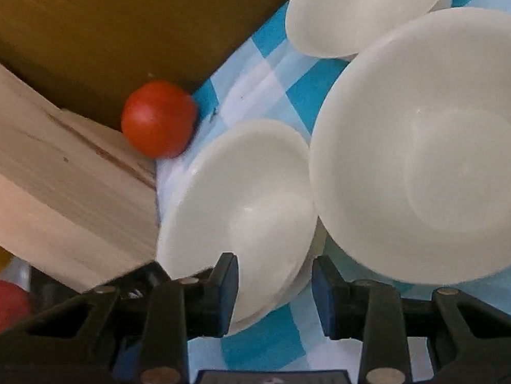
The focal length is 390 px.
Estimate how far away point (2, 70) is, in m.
0.26
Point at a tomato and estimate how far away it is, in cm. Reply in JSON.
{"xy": [159, 118], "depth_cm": 30.4}
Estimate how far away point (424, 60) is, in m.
0.16
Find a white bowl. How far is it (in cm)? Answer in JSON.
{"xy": [453, 139], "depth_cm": 16.3}
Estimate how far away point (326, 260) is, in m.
0.14
